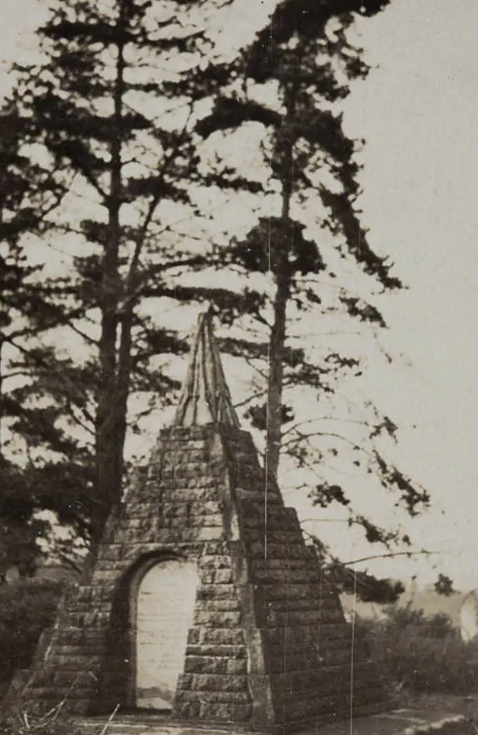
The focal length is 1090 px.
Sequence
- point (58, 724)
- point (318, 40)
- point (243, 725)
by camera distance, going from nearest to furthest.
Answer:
1. point (58, 724)
2. point (243, 725)
3. point (318, 40)

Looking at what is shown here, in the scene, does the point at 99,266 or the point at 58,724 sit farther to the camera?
the point at 99,266

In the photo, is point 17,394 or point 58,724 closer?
point 58,724

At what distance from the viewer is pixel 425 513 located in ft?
49.0

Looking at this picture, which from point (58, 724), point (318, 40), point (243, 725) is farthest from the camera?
point (318, 40)

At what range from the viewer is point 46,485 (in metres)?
15.5

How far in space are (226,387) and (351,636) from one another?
3.57 metres

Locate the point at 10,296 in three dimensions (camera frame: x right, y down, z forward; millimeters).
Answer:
(-3245, -1008, 15520)

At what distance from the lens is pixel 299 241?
623 inches

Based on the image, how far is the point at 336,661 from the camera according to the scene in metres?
13.4

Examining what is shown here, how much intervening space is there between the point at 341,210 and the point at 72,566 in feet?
21.0

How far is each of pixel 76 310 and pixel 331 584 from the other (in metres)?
5.51

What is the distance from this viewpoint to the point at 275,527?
13.6m

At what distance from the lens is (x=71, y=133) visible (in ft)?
50.8

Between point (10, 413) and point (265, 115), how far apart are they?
5.43 m

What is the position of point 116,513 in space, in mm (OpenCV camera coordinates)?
(-1525, 1816, 13507)

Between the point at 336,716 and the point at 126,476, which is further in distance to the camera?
the point at 126,476

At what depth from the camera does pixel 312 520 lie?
15.2 meters

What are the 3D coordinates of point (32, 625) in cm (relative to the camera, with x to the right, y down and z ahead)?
(-274, 342, 1432)

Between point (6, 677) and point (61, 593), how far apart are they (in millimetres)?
1444

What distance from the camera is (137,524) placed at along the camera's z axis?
13.2 metres

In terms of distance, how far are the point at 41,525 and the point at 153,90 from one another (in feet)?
20.8

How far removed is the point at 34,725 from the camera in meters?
7.67
